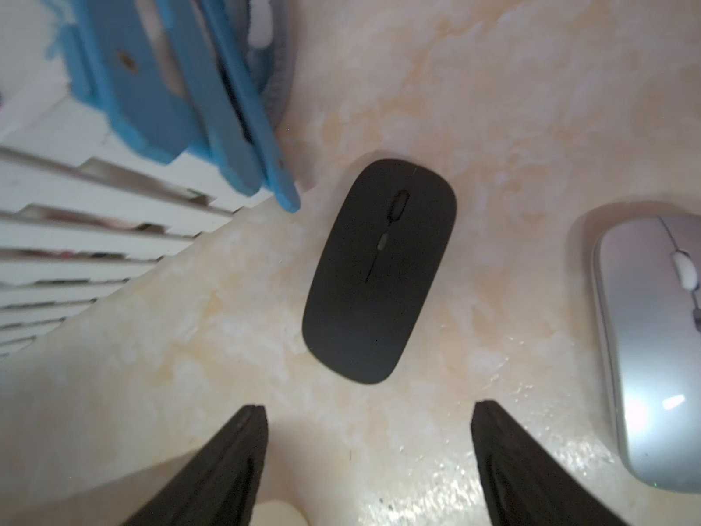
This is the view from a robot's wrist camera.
Sliding the silver mouse at (688, 329) over to the black mouse at (390, 232) would move it in the image in this vertical direction: up.
In the photo, the black mouse at (390, 232) appears, relative to the silver mouse at (688, 329), more to the left.
